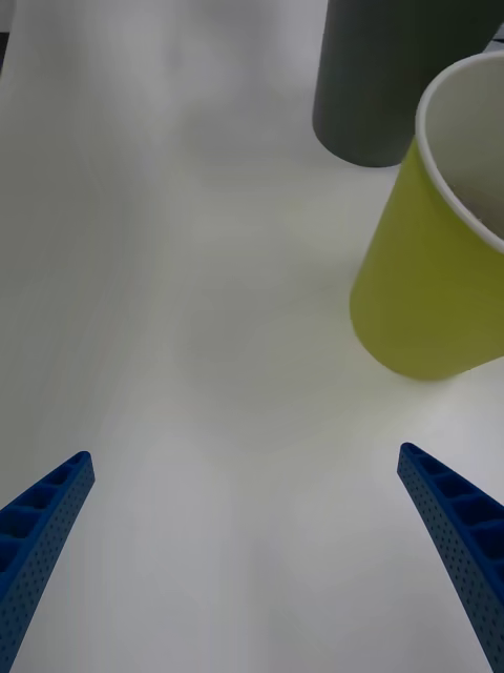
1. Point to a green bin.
<420, 305>
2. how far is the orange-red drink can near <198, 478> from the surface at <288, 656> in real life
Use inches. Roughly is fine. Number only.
no orange-red drink can visible
